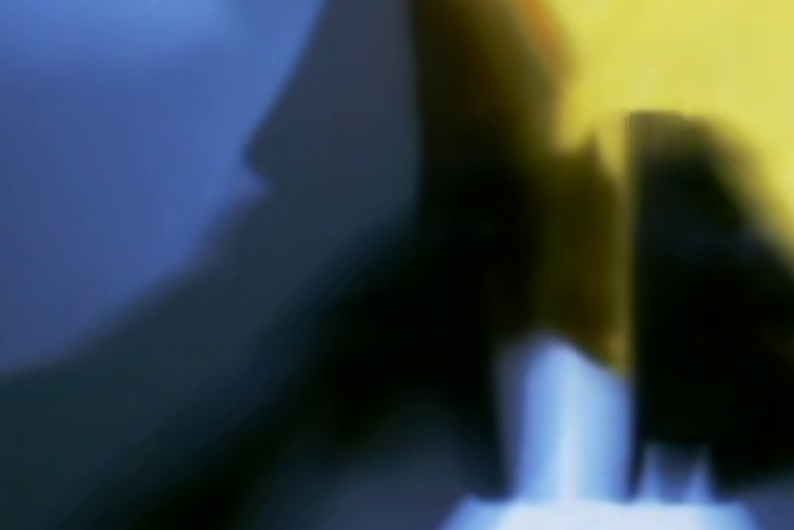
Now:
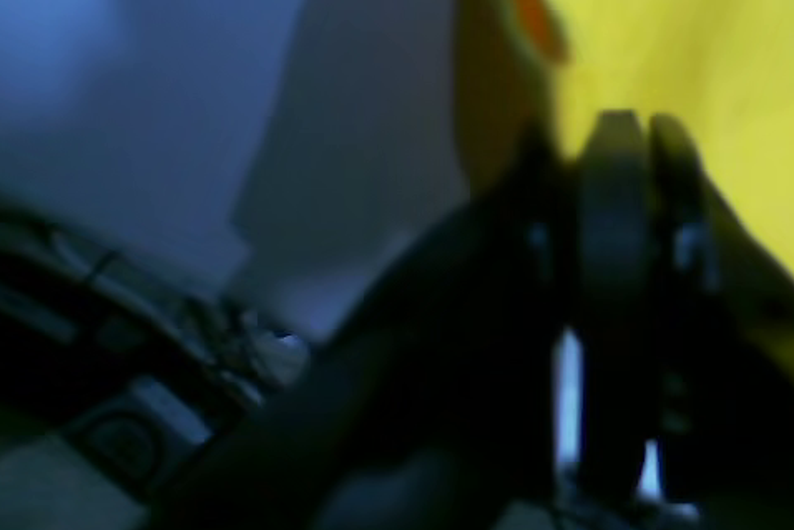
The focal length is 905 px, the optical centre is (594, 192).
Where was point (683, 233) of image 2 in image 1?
on the gripper
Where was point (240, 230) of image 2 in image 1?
moved
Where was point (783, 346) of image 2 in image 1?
on the gripper
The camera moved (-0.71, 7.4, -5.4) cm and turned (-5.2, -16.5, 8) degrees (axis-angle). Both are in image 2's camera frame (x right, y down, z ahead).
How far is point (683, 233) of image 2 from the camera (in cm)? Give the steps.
Match in image 1: it moves with the camera, so can't triangulate
Estimated depth ≈ 9.3 cm
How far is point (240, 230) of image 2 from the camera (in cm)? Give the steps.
Match in image 1: it moved, so can't triangulate
Estimated depth ≈ 13.8 cm
